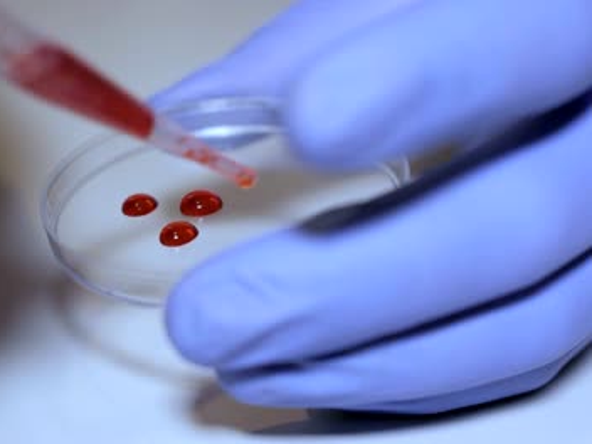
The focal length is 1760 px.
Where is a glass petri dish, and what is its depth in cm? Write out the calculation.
Location: (169, 179)
Endpoints: (47, 232), (407, 162)
Span in the image = sqrt((407 - 47)^2 + (232 - 162)^2) = 367 px
Physical span: about 6.1 cm
Distance = focal length * physical span / span in the image = 1760 * 6.1 / 367 = 29.3 cm
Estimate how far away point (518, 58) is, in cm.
23.9
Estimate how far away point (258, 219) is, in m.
0.292
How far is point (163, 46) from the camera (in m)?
0.357
